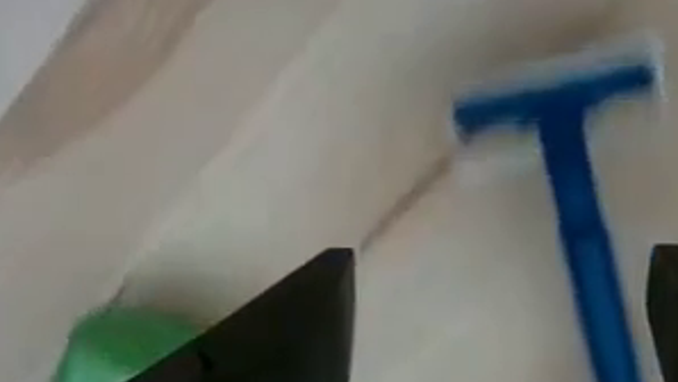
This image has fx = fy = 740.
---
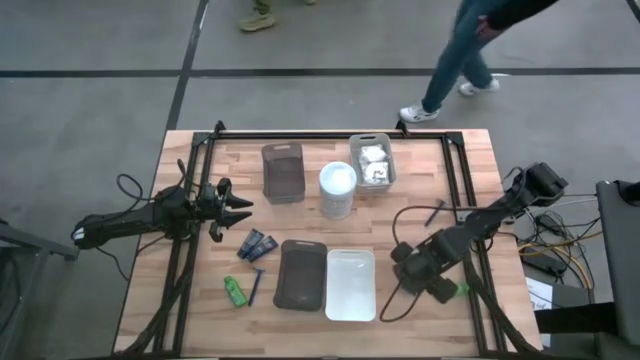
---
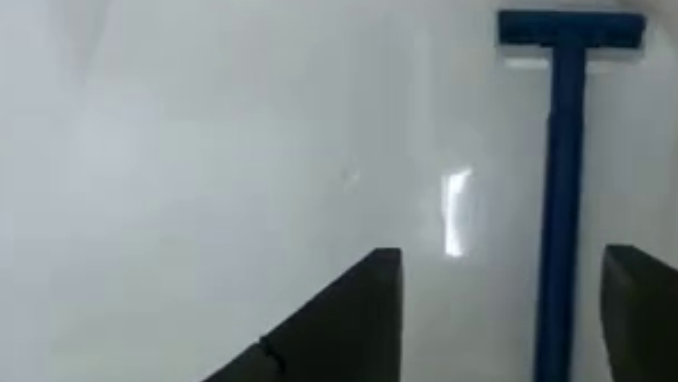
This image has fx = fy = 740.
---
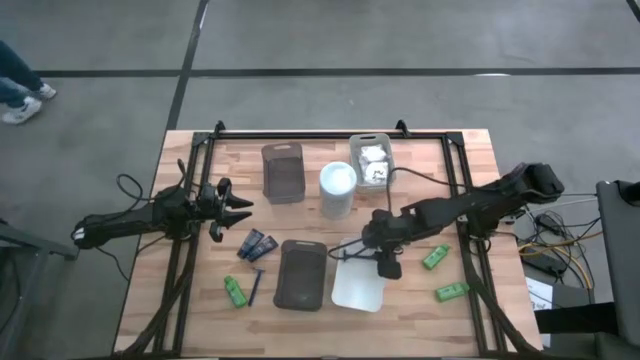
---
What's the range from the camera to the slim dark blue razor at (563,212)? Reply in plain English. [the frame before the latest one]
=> I'd say 0.194 meters.
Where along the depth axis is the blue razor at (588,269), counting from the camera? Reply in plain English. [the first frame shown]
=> That's 0.151 meters.
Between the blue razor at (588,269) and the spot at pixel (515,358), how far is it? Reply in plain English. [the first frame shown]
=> I get 0.028 meters.
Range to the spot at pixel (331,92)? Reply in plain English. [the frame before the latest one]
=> Roughly 0.220 meters.
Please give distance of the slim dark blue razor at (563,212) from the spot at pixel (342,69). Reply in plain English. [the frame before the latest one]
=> About 0.077 meters.
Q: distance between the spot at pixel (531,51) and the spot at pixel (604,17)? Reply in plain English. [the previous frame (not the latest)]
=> Close to 0.022 meters.
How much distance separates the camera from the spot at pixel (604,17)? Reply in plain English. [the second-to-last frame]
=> 0.197 meters or so.
